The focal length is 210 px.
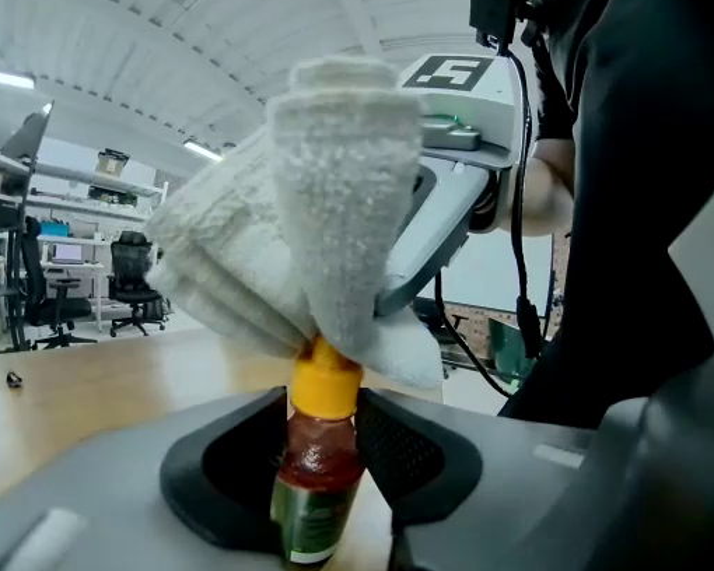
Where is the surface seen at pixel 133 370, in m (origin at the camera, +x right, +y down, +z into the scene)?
(-0.363, 0.144, 0.220)

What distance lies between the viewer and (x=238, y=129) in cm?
239.0

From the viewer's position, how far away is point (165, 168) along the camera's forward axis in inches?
93.83

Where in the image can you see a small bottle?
[318,475]

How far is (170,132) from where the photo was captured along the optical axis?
2010 mm

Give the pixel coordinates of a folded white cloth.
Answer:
(296, 235)

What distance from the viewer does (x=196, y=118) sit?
195.0 cm

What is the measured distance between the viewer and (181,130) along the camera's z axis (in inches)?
83.44

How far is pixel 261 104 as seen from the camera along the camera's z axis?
6.223 feet

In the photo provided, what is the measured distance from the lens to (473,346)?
8.653 feet

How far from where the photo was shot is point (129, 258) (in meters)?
1.56
